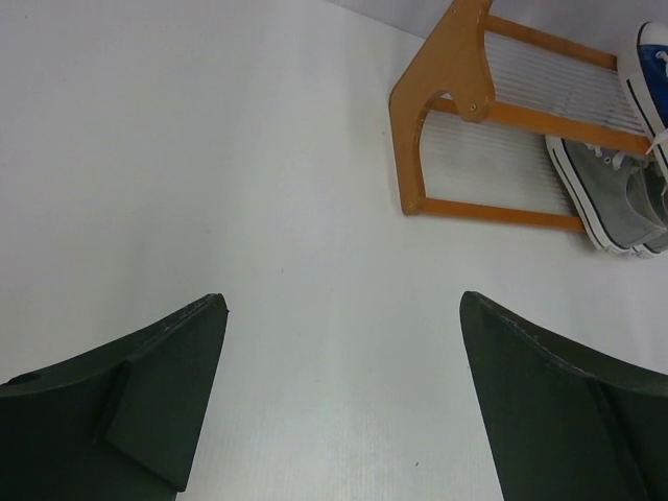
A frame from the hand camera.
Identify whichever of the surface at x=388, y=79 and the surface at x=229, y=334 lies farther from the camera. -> surface at x=388, y=79
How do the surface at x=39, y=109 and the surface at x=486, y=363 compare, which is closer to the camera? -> surface at x=486, y=363
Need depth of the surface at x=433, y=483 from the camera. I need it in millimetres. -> 411
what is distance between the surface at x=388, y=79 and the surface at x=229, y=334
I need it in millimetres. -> 420
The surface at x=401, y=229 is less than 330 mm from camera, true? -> Nope
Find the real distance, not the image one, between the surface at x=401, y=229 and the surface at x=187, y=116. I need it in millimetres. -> 281
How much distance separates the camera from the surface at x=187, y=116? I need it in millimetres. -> 456
